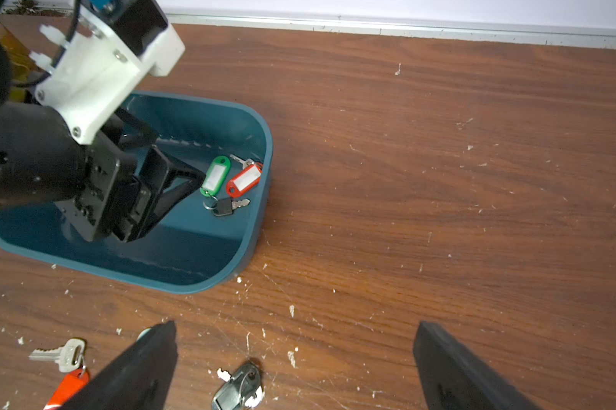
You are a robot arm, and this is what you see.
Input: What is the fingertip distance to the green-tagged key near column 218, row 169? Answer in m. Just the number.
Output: 0.229
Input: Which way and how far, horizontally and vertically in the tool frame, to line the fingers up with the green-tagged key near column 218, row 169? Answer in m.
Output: left 0.076 / down 0.024
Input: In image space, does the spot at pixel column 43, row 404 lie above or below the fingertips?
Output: below
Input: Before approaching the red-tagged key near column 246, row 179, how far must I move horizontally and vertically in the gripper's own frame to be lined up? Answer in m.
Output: left 0.041 / down 0.029
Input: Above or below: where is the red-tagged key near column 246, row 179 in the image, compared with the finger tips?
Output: above
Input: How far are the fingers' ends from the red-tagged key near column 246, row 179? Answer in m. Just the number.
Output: 0.207
